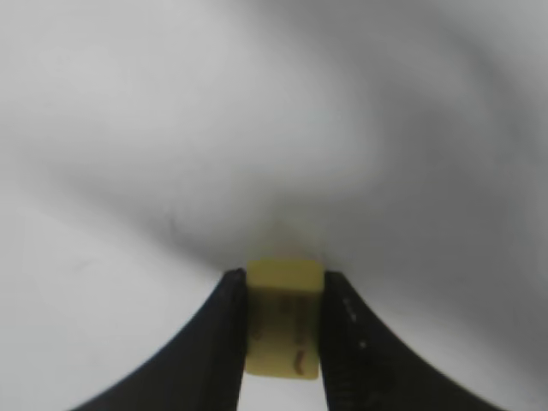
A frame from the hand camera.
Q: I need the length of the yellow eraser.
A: approximately 3.3 cm
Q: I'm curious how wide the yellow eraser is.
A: approximately 1.9 cm
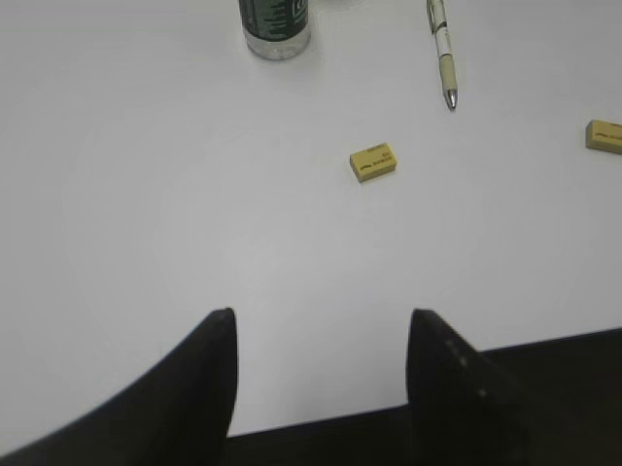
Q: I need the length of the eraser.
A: approximately 3.5 cm
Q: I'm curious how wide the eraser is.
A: approximately 2.3 cm
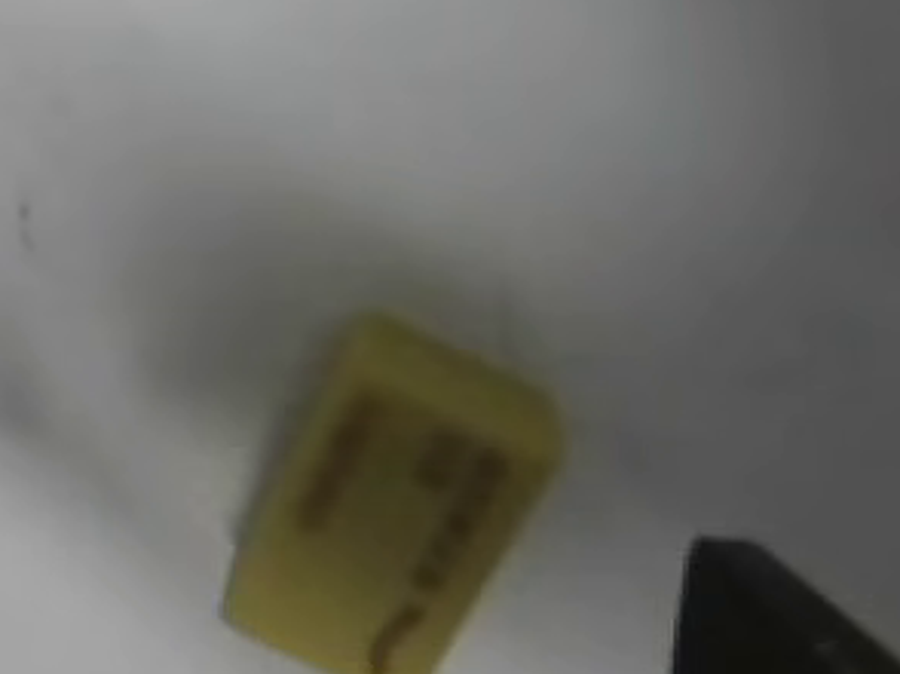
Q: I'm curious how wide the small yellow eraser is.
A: approximately 2.6 cm
